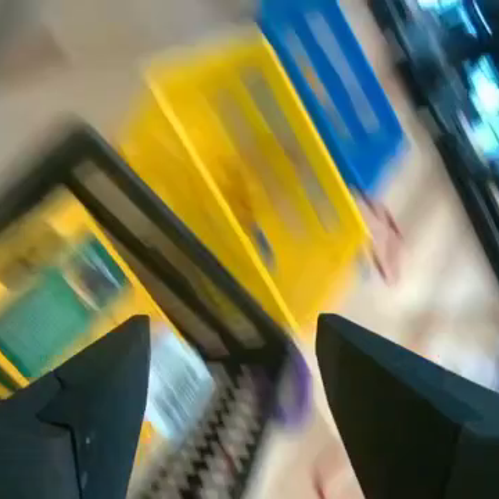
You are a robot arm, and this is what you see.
Is the gripper lined up with the blue basket at column 304, row 27 to within 50 mm? (Y/N)

N

aim check on the yellow basket at column 221, row 146, tolerance 40 mm
(Y/N)

Y

What distance separates the blue basket at column 304, row 27 from the camera in millimetres?

about 370 mm

